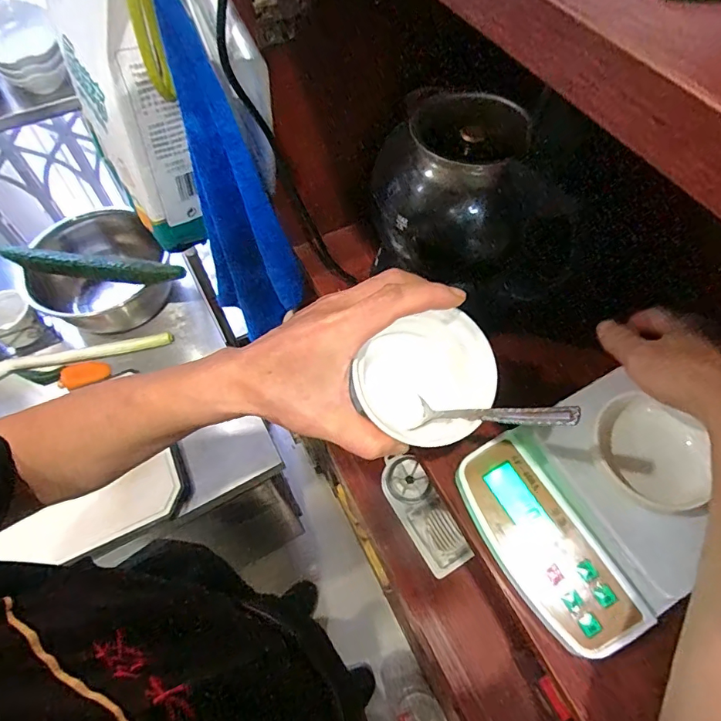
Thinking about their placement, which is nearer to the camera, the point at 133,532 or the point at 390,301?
the point at 390,301

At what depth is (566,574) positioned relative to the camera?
0.334 m

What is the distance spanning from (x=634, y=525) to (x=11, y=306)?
1.004 m

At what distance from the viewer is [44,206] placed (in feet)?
3.745

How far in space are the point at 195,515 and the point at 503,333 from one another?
23.93 inches

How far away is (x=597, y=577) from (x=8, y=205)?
137.8cm

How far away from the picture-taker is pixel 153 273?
814 mm

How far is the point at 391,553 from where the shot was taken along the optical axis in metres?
1.262

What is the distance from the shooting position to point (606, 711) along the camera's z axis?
304mm

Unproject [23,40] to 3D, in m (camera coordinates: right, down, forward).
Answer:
(-0.477, -0.453, 0.650)

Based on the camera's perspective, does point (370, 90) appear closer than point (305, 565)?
Yes

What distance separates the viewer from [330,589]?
140.2cm

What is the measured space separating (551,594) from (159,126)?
0.521 meters

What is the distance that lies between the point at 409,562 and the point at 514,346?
0.973 meters

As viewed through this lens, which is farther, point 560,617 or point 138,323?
point 138,323

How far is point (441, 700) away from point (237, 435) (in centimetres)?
74.3

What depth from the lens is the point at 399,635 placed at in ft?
4.282

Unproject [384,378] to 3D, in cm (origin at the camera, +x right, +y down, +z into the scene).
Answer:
(1.8, 1.4, 34.9)

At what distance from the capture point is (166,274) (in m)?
0.817

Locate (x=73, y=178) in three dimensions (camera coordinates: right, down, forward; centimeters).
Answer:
(-70.3, -44.6, 112.6)

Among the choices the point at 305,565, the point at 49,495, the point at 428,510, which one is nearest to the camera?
the point at 49,495

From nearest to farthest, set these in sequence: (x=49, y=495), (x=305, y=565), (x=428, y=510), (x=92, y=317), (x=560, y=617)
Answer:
(x=560, y=617) < (x=49, y=495) < (x=428, y=510) < (x=92, y=317) < (x=305, y=565)

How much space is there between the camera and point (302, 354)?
11.02 inches
